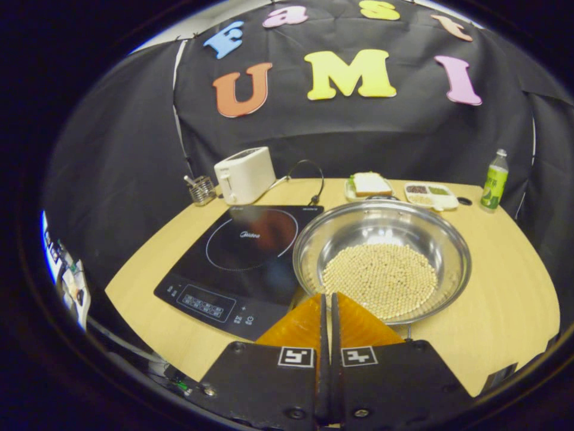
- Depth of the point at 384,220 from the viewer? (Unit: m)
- About 0.345 m.
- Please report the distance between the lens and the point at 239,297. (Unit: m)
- About 0.259 m.
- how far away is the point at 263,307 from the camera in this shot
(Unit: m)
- About 0.238 m.
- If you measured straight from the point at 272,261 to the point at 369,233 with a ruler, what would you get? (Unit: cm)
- About 19.4 cm.
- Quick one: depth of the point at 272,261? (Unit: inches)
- About 12.4 in.
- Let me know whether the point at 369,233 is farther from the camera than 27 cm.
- Yes.
